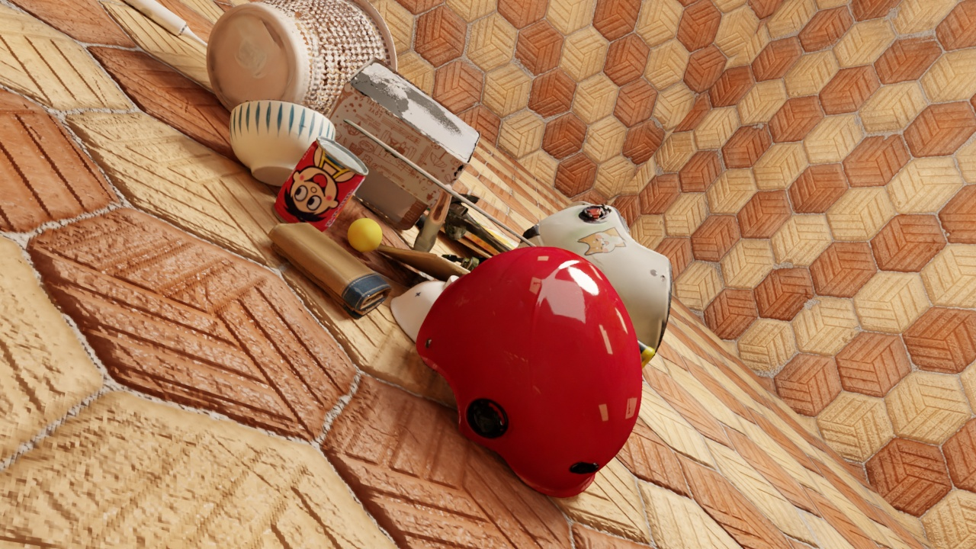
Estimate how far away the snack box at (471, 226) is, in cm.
115.5
